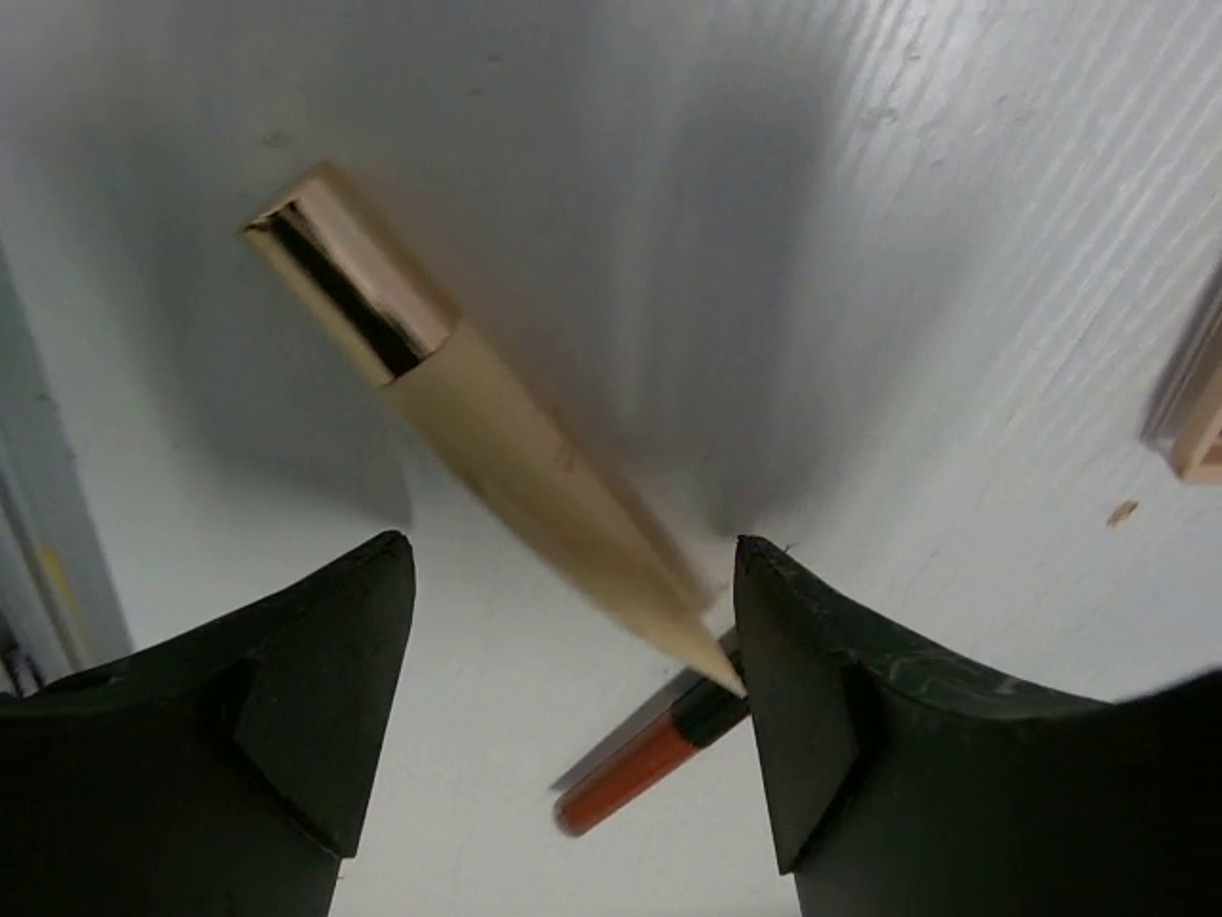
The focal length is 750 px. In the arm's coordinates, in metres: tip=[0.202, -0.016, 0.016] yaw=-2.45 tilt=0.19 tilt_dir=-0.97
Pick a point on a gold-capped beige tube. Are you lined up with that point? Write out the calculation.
Gold-capped beige tube: at (516, 469)
Going straight down, the gripper lands at: (569, 550)
Offset right in the image ≈ -0.008 m
Offset up in the image ≈ 0.028 m
Image right, in the arm's axes = (cos(yaw), sin(yaw)) = (cos(-2.45), sin(-2.45)) = (-0.770, -0.638)
Image up, in the arm's axes = (-sin(yaw), cos(yaw)) = (0.638, -0.770)
Move = offset right × image right + offset up × image up = -0.008 × (-0.770, -0.638) + 0.028 × (0.638, -0.770) = (0.024, -0.016) m
Goal = tip + move = (0.202, -0.016) + (0.024, -0.016) = (0.226, -0.032) m
Distance to move = √(0.024² + (-0.016)²) = 0.029 m
Lined up (within 0.02 m)? 0.029 ≥ 0.02, so no
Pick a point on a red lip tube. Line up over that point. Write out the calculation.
Red lip tube: at (640, 765)
Going straight down, the gripper lands at: (569, 550)
Offset right in the image ≈ 0.016 m
Offset up in the image ≈ -0.081 m
Image right, in the arm's axes = (cos(yaw), sin(yaw)) = (cos(-2.45), sin(-2.45)) = (-0.770, -0.638)
Image up, in the arm's axes = (-sin(yaw), cos(yaw)) = (0.638, -0.770)
Move = offset right × image right + offset up × image up = 0.016 × (-0.770, -0.638) + (-0.081) × (0.638, -0.770) = (-0.064, 0.052) m
Goal = tip + move = (0.202, -0.016) + (-0.064, 0.052) = (0.138, 0.036) m
Distance to move = √((-0.064)² + 0.052²) = 0.082 m
Lined up before moving (within 0.02 m)? 0.082 ≥ 0.02, so no
